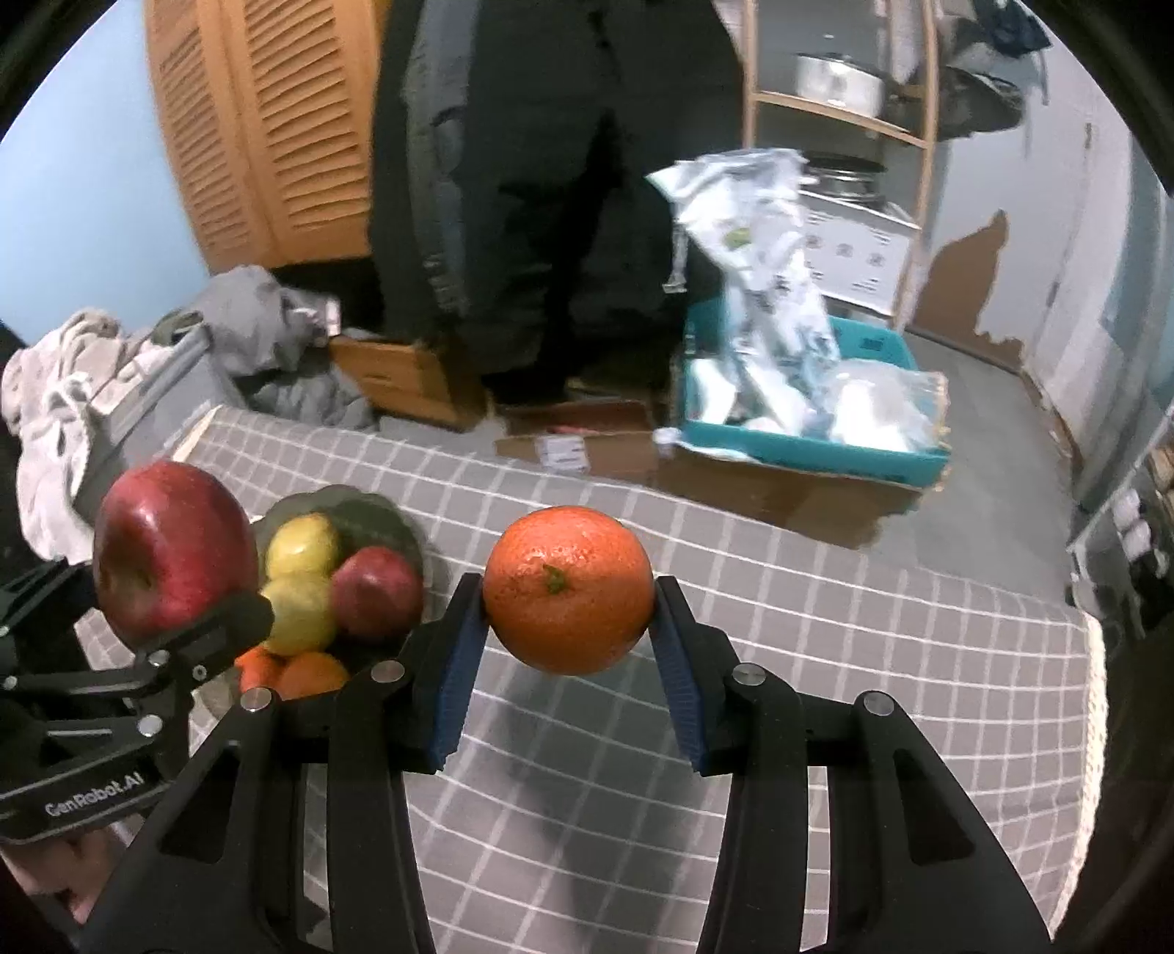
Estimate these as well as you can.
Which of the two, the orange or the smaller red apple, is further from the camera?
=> the smaller red apple
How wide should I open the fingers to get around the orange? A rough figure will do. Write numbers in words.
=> forty-one millimetres
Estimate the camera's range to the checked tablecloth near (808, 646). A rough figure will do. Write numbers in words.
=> two hundred ninety millimetres
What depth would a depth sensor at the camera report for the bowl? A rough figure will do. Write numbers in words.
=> three hundred forty-six millimetres
